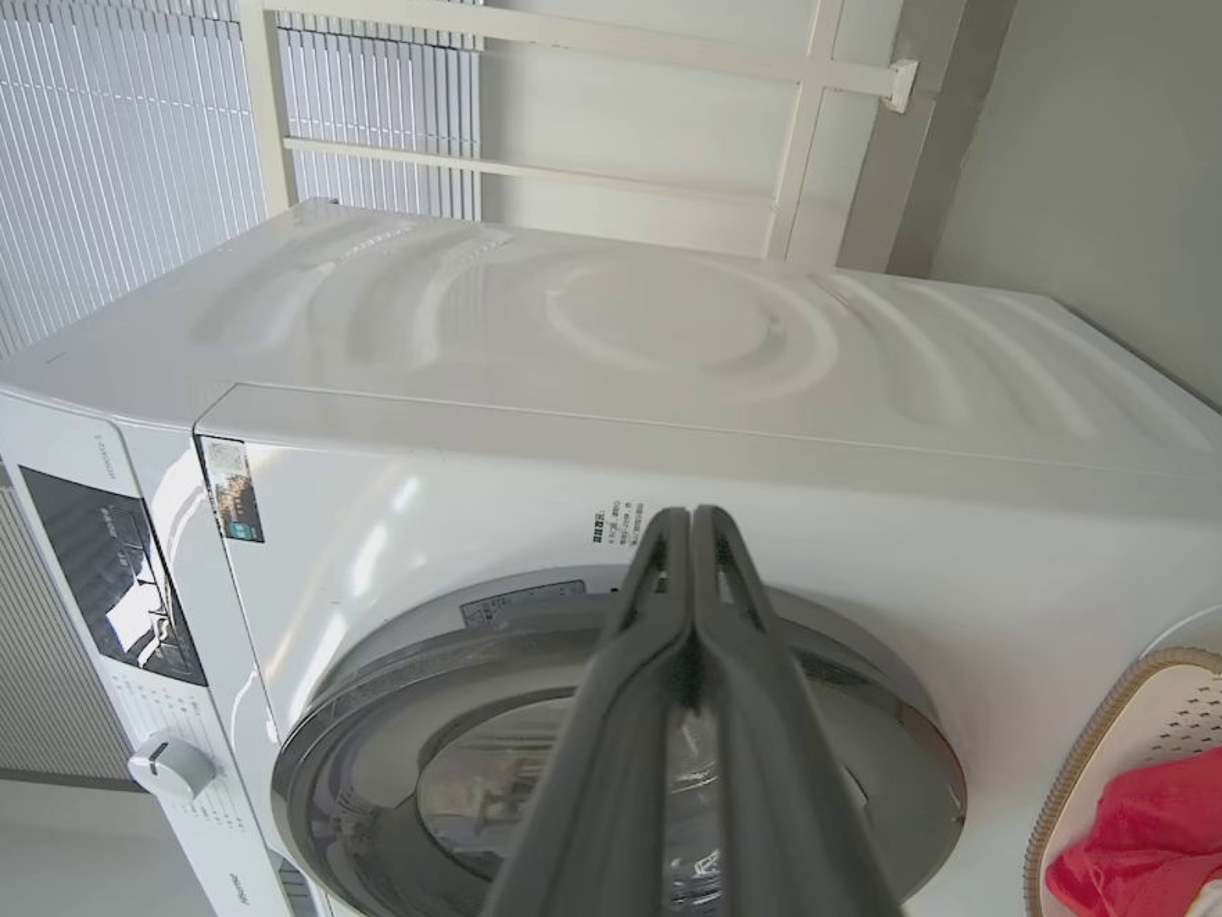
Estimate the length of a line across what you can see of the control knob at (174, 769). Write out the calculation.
Actual span: about 5.6 cm
Edges: (143, 741), (199, 793)
Apparent span = sqrt((199 - 143)^2 + (793 - 741)^2) = 76 px
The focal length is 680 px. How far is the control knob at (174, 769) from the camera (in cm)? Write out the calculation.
Distance = focal length * actual span / apparent span = 680 * 5.6 / 76 = 50.1 cm
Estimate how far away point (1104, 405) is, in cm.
49.7
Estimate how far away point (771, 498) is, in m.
0.370
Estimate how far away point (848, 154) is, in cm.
114.6
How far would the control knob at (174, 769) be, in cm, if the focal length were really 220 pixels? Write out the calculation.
Distance = focal length * actual span / apparent span = 220 * 5.6 / 76 = 16.2 cm
